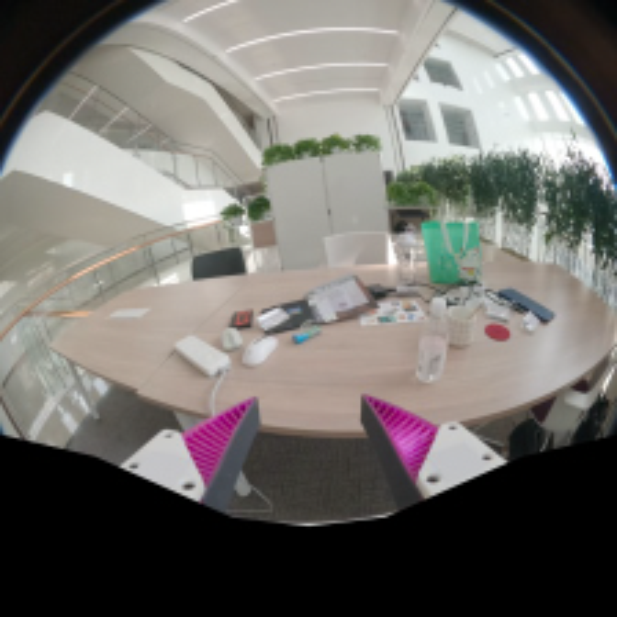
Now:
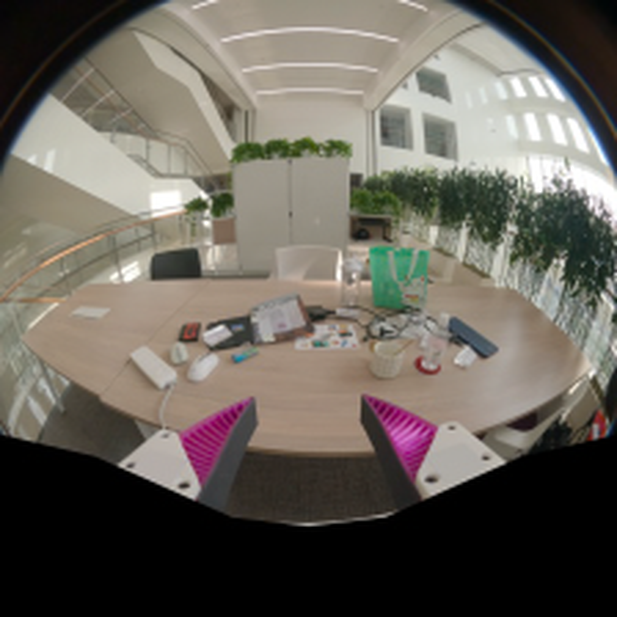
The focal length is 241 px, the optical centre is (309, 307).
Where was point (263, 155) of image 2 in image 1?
[293, 156]
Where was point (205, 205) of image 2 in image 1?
[241, 210]
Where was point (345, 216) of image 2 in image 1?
[383, 209]
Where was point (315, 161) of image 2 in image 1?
[346, 157]
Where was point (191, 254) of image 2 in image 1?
[234, 253]
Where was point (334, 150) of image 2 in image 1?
[363, 144]
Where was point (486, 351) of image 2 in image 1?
[546, 316]
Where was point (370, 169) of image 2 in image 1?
[399, 165]
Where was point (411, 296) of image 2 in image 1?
[468, 268]
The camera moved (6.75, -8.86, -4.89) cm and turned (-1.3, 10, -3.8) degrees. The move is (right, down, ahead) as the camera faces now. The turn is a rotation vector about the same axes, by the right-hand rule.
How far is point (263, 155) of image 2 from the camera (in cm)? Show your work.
In image 1: (293, 156)
Lens distortion: too large to triangulate
Depth by eye ~ 268.8 cm
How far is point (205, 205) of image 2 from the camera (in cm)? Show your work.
In image 1: (241, 210)
Lens distortion: too large to triangulate
Depth by eye ~ 299.8 cm
